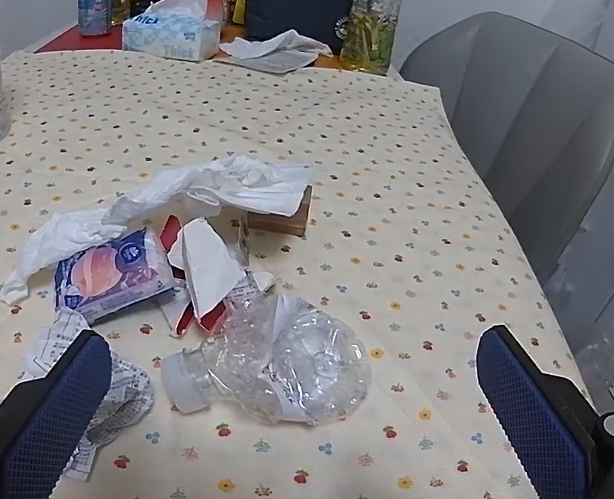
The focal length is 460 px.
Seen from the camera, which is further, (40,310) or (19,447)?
(40,310)

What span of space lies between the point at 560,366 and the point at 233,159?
0.920ft

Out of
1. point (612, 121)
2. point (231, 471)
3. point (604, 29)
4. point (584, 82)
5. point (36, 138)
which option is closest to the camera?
point (231, 471)

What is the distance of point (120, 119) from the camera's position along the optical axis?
46.1 cm

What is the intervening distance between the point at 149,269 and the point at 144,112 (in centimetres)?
29.1

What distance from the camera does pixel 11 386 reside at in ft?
0.683

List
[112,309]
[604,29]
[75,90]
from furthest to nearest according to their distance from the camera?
[604,29]
[75,90]
[112,309]

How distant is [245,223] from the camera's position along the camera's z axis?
34.3 cm

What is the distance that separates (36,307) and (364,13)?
0.645 meters

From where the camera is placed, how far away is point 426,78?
0.834m

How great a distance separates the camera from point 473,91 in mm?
808

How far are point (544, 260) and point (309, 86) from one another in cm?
44.9

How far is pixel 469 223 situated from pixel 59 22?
112.3cm

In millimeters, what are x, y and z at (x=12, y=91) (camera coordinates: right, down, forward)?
(-388, -198, 484)

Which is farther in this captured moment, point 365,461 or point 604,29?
point 604,29

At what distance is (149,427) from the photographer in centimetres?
21.4

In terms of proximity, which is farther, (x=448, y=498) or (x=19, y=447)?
(x=448, y=498)

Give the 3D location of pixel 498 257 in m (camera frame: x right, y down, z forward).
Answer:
(0.167, 0.009, 0.377)

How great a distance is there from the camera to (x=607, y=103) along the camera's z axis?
586mm

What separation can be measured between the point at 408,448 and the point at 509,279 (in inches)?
7.40

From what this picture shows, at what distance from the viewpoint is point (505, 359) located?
0.319 feet

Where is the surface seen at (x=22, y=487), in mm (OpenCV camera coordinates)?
(-50, 45, 63)

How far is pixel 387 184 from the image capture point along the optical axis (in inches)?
17.39
